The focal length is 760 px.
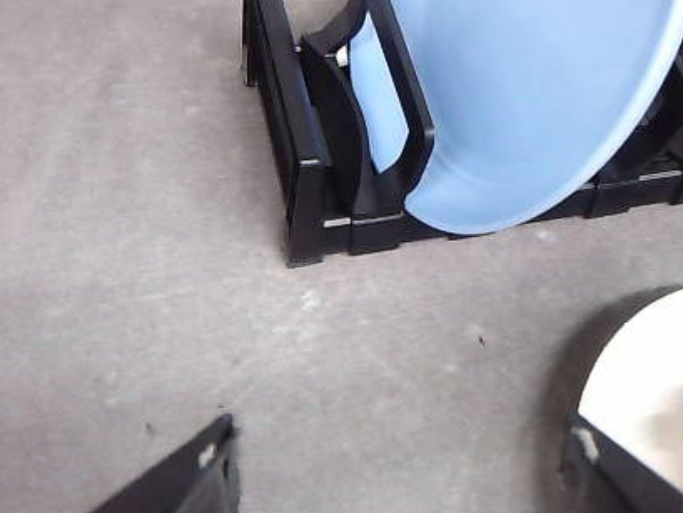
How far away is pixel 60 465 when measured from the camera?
0.984ft

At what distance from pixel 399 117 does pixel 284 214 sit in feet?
0.24

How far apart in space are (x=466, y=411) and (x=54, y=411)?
0.552 ft

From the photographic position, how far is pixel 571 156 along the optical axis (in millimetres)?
273

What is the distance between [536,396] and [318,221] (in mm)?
125

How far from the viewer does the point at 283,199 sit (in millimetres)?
370

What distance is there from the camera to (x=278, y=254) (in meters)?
0.35

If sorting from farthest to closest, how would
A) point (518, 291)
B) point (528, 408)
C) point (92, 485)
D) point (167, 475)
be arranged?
point (518, 291)
point (528, 408)
point (92, 485)
point (167, 475)

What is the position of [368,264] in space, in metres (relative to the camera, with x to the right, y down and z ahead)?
(0.013, 0.004, 0.358)

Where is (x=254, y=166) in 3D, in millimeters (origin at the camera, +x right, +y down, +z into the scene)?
(-43, -44, 378)

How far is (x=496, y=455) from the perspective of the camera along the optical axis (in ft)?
1.05

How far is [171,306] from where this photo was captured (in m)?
0.34

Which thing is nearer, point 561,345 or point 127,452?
point 127,452

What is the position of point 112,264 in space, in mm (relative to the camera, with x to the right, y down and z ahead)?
(-100, 4, 343)

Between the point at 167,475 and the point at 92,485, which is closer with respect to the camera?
the point at 167,475

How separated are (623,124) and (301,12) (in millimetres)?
237

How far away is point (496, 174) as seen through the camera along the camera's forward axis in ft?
1.06

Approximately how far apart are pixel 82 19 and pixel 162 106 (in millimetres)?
70

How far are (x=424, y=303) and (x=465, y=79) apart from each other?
10.6 cm

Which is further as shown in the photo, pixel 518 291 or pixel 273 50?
pixel 518 291

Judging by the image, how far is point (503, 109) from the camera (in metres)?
0.33

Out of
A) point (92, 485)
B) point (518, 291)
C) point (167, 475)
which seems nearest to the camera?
point (167, 475)

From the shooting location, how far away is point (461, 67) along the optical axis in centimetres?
35.2
